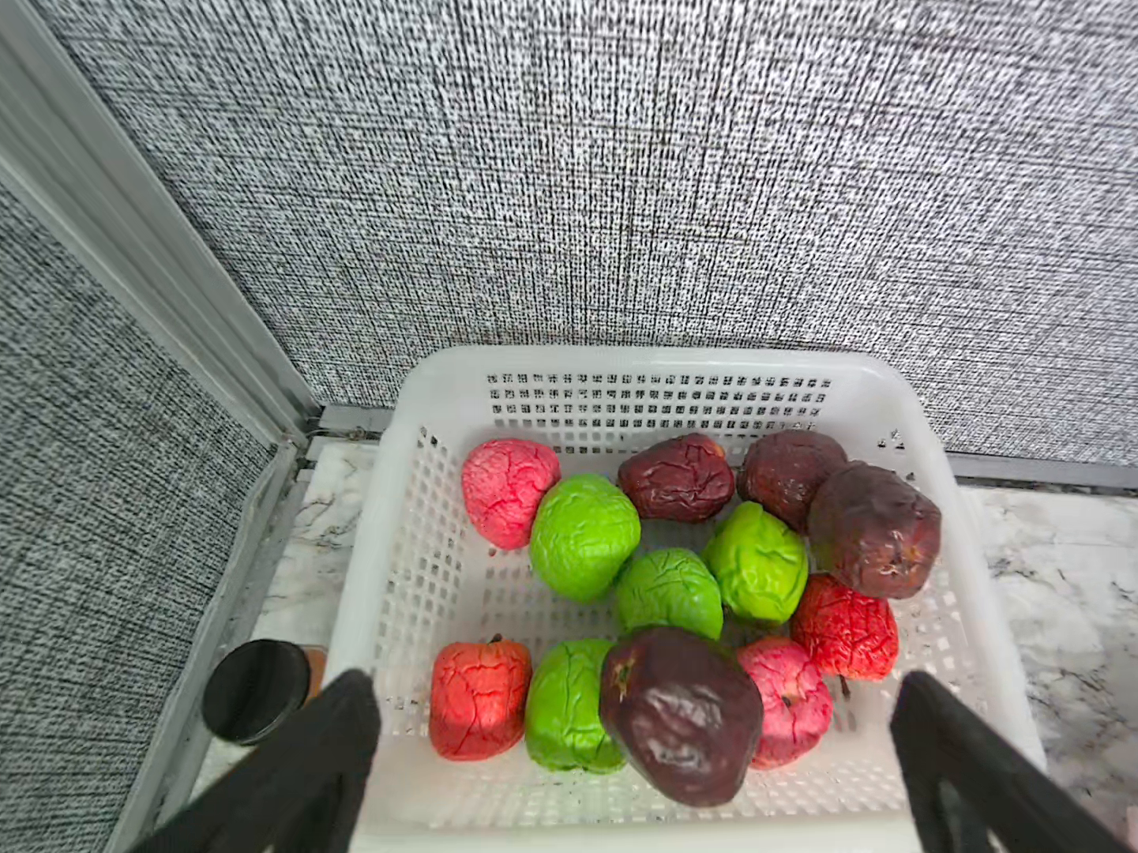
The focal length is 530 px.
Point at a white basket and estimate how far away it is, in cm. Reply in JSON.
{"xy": [436, 589], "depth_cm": 33.5}
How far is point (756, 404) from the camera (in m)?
0.394
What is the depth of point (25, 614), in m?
0.284
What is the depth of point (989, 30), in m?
0.235
